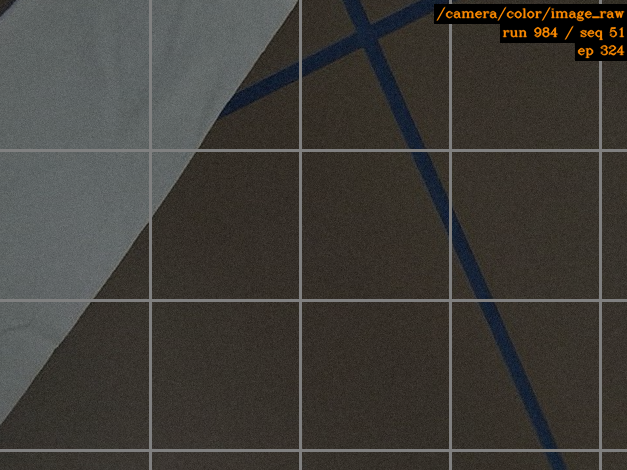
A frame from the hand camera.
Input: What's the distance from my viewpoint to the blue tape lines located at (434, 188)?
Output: 40.9cm
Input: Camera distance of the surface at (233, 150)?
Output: 39.6cm
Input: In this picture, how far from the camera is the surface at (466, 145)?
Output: 40.2cm
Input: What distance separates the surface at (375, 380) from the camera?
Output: 44.5cm
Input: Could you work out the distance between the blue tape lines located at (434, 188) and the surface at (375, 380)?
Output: 14.5cm
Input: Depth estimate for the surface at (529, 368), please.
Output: 44.8cm
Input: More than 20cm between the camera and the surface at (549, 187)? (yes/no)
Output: yes
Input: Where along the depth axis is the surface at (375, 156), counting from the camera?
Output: 40.1cm
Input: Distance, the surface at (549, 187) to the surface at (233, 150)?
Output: 21.2cm
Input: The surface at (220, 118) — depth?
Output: 39.0cm
